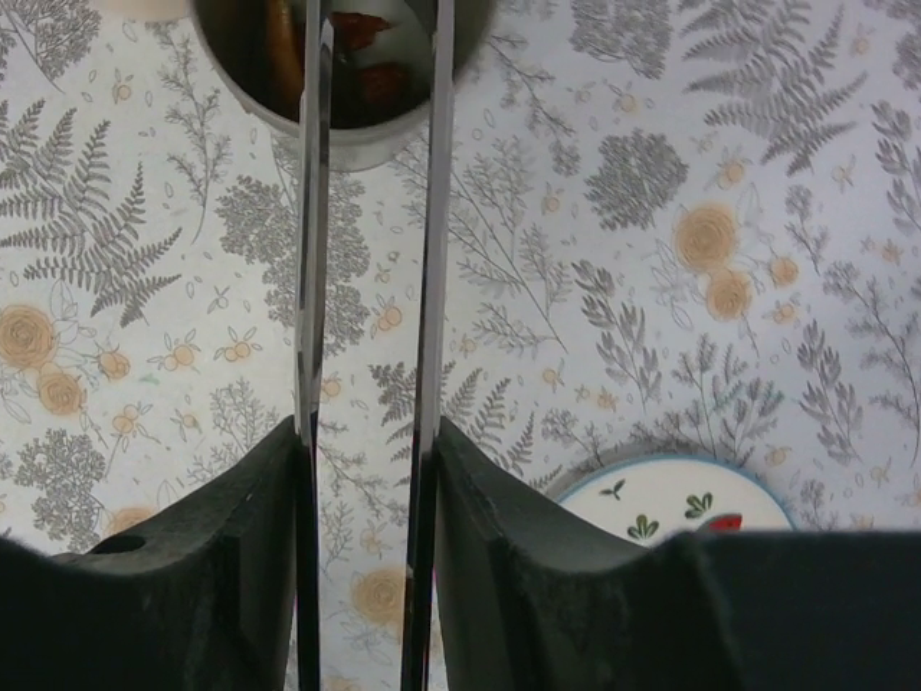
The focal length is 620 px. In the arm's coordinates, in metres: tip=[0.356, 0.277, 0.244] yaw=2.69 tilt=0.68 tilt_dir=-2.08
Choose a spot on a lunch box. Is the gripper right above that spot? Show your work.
Lunch box: pixel (357, 137)
Where the gripper would land: (352, 306)
Gap right in the image ≈ 0.001 m
Gap up in the image ≈ 0.079 m
Image right, in the arm's axes = (cos(yaw), sin(yaw)) = (cos(2.69), sin(2.69)) = (-0.900, 0.436)
Image up, in the arm's axes = (-sin(yaw), cos(yaw)) = (-0.436, -0.900)
Move = gap right × image right + gap up × image up = 0.001 × (-0.900, 0.436) + 0.079 × (-0.436, -0.900) = (-0.035, -0.071) m
Goal = tip + move = (0.356, 0.277) + (-0.035, -0.071) = (0.321, 0.206) m
Length of the move = √((-0.035)² + (-0.071)²) = 0.079 m
Lined up (within 0.02 m)? 0.079 ≥ 0.02, so no
